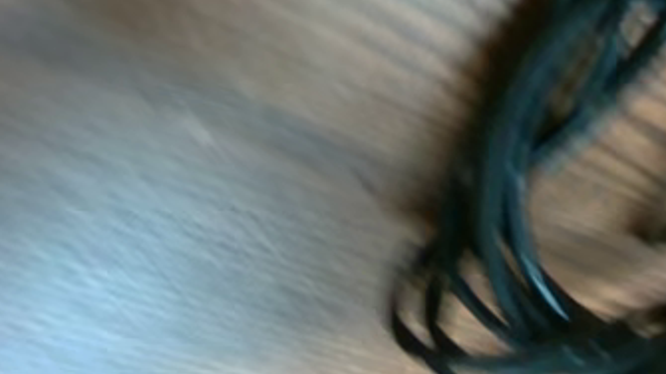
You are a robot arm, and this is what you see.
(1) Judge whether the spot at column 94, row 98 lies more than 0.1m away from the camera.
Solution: Yes.
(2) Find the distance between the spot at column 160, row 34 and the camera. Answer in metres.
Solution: 0.142
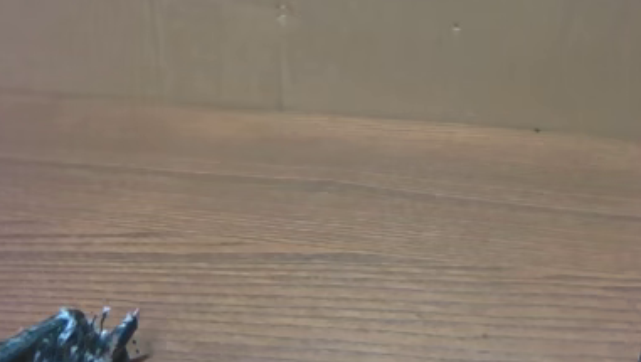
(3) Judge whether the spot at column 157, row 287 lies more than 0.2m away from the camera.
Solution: Yes.
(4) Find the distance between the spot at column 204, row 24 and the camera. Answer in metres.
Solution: 0.625
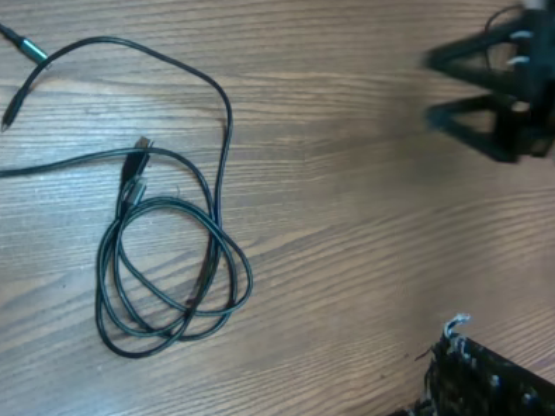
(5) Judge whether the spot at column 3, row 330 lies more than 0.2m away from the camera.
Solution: Yes.
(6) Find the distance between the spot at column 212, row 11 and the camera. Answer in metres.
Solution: 0.439
